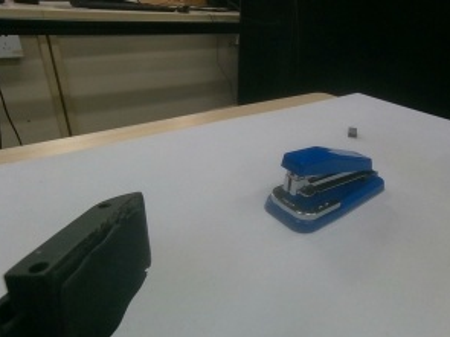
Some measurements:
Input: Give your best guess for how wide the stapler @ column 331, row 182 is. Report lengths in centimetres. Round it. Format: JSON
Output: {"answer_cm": 7}
